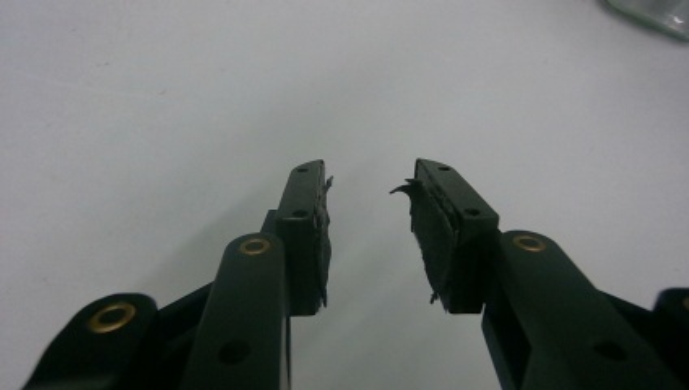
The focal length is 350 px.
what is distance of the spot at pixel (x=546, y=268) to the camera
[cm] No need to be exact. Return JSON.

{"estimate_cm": 7}

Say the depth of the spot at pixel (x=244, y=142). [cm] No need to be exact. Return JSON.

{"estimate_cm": 17}

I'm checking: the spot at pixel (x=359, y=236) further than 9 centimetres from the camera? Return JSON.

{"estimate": true}

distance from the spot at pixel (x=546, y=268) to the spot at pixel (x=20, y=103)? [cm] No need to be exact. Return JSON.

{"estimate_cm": 22}

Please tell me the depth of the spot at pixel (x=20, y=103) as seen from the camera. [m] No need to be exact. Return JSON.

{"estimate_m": 0.16}

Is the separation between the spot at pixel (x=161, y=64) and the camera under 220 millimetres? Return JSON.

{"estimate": true}

